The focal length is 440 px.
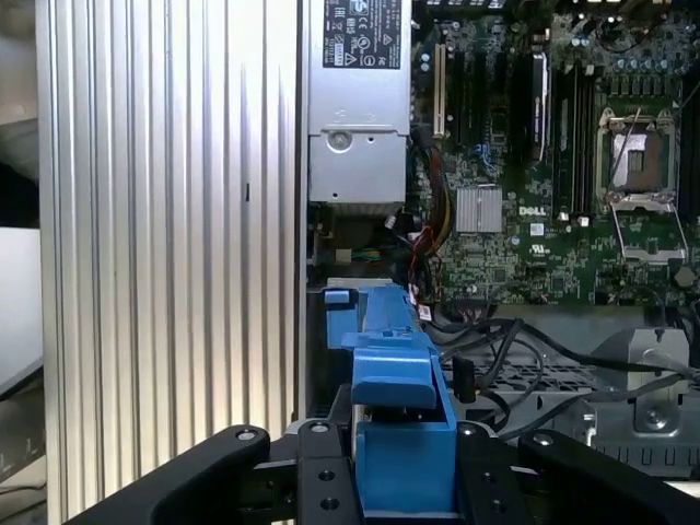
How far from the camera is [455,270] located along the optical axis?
424 mm

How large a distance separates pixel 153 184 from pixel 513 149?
0.362 m

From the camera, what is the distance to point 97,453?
454 millimetres

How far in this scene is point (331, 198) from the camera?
0.281 metres

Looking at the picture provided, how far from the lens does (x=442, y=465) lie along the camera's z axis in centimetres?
10.4

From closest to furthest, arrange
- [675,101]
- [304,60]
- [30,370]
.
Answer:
[304,60], [675,101], [30,370]

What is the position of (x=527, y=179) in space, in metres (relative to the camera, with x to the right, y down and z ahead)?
(0.174, -0.086, 0.421)

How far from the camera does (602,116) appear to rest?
1.367 ft

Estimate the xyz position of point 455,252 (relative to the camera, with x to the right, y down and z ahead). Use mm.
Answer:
(104, -16, 422)

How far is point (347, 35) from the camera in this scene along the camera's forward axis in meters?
0.276

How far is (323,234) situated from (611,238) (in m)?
0.297

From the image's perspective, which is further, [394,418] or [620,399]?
[620,399]

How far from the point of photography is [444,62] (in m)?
0.407

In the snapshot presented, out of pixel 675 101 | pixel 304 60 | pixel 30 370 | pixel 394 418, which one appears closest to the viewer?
pixel 394 418

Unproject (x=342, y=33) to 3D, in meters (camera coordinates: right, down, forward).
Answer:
(-0.004, -0.151, 0.276)

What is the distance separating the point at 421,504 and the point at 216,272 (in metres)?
0.383

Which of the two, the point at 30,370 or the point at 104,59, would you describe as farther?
the point at 30,370

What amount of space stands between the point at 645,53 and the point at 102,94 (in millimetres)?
544

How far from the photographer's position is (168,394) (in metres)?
0.453

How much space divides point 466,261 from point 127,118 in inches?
14.73

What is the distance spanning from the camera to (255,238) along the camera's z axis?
0.451 metres

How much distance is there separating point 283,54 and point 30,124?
391 mm

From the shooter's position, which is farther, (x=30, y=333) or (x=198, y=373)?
(x=30, y=333)
